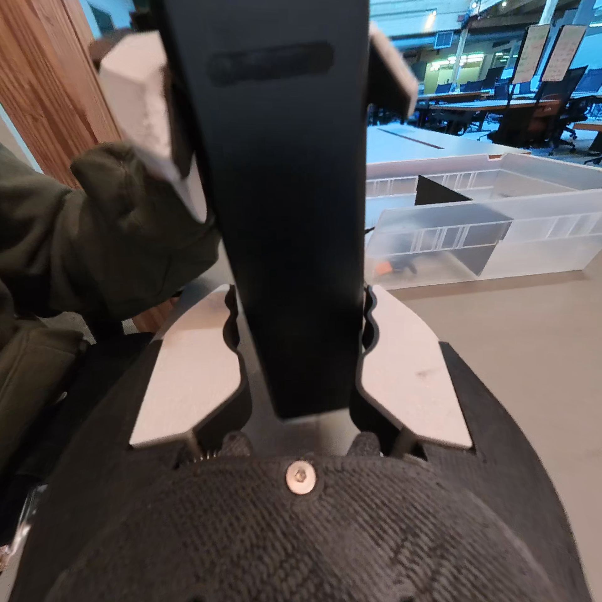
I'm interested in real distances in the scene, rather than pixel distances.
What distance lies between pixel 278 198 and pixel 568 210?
323mm

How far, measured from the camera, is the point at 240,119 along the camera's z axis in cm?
6.7

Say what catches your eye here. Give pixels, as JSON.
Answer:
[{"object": "clear plastic bin", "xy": [537, 234]}]

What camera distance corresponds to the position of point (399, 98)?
7.1cm

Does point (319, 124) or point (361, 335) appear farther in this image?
point (361, 335)

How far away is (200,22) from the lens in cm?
5.5

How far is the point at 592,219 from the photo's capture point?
0.853 feet

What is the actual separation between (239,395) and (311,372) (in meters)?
0.06

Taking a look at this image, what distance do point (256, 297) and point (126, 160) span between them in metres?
0.18

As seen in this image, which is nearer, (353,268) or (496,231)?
(353,268)

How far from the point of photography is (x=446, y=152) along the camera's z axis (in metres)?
0.73

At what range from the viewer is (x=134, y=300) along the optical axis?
0.28 metres

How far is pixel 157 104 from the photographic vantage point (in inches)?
2.42

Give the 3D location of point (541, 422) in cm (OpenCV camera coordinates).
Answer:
(16.5, 8.3, 17.4)

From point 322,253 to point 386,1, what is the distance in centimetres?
723.2

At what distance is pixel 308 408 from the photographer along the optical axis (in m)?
0.13

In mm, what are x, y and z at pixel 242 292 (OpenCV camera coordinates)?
(-23, -3, 98)

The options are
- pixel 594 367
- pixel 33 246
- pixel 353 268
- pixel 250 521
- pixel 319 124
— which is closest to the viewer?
pixel 250 521
